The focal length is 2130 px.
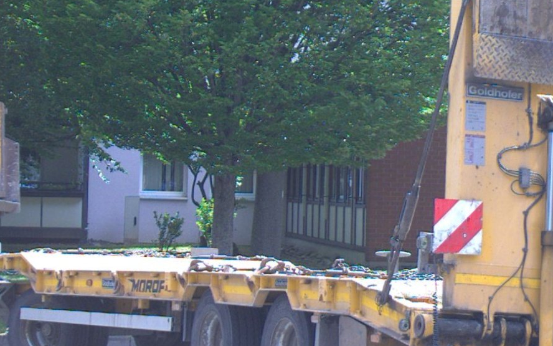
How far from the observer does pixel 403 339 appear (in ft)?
37.4

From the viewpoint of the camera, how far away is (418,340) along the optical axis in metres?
11.4

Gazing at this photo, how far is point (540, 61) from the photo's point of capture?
11.1 meters

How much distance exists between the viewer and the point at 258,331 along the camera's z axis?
1401 cm

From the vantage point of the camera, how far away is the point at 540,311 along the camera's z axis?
1124 centimetres

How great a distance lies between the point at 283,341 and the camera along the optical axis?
13941mm

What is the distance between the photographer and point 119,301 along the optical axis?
1653 centimetres

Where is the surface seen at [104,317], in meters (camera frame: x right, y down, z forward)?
(-1.36, 1.14, 16.89)

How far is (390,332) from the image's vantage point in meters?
11.8

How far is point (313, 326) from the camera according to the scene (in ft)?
42.8

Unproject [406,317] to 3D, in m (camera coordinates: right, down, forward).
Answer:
(0.70, 0.77, 11.50)

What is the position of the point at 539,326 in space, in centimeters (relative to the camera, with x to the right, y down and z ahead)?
(140, 81, 1135)
